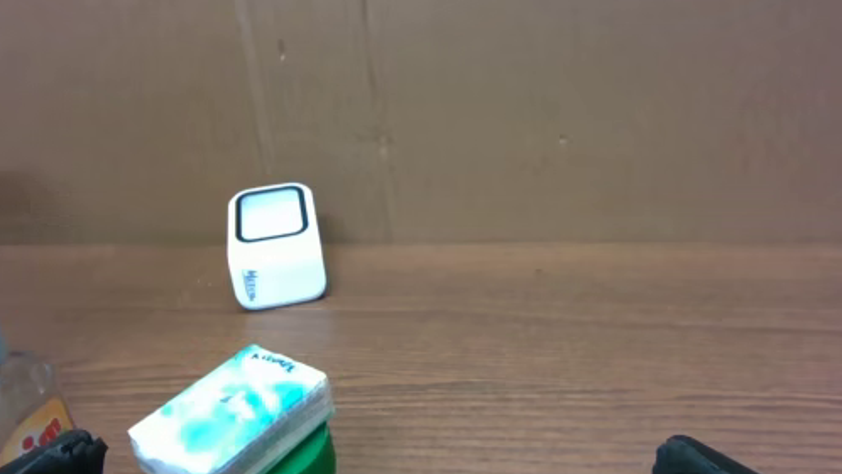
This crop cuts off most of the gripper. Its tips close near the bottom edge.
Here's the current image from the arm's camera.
How much approach distance remains between the fingertips and the teal packet at pixel (212,440) in mm? Number only.
Answer: 95
Tell me the sideways distance I'd have to cover to line up with the teal packet at pixel (212,440). Report lengths in mm. Number only. Count left as positive.
Answer: +72
